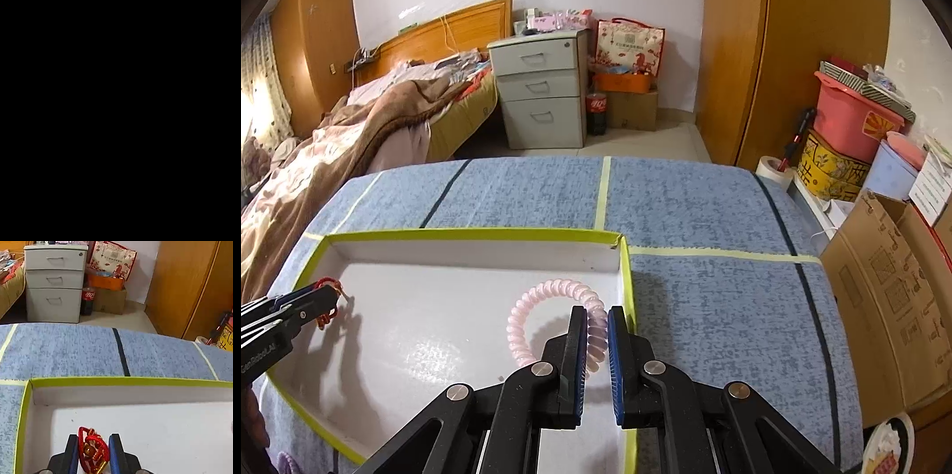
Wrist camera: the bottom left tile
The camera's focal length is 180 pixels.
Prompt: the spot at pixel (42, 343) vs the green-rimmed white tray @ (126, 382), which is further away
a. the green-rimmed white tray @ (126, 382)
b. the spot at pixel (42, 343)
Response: b. the spot at pixel (42, 343)

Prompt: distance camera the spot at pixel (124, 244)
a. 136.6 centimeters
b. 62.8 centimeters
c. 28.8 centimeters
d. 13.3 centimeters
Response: a. 136.6 centimeters

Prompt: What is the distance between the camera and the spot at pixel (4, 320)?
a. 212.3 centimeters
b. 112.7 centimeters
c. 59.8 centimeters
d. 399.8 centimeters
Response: b. 112.7 centimeters

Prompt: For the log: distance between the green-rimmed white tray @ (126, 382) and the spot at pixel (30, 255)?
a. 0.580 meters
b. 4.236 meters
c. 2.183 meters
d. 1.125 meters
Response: d. 1.125 meters

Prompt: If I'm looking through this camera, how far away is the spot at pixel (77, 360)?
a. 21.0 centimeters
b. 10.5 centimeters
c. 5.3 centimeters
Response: a. 21.0 centimeters

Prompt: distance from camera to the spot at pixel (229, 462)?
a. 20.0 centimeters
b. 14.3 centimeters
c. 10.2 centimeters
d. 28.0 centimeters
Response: b. 14.3 centimeters

